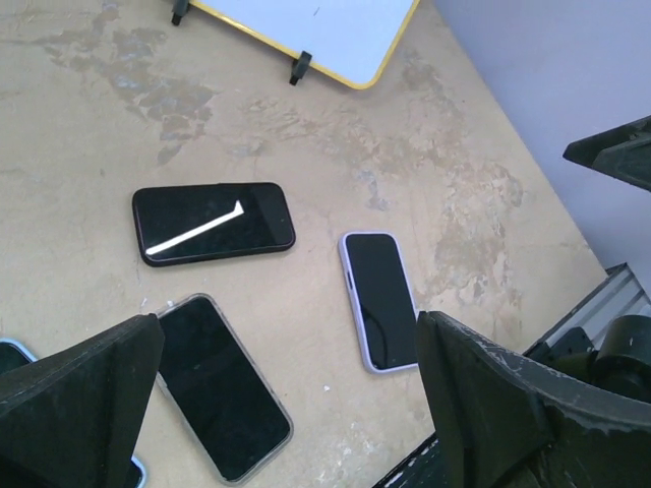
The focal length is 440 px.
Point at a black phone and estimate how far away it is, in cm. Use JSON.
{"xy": [202, 223], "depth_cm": 40.8}
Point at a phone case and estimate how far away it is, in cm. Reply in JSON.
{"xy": [376, 233], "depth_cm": 49.8}
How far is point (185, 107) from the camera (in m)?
0.461
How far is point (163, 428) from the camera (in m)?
0.343
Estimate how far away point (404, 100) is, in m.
0.624
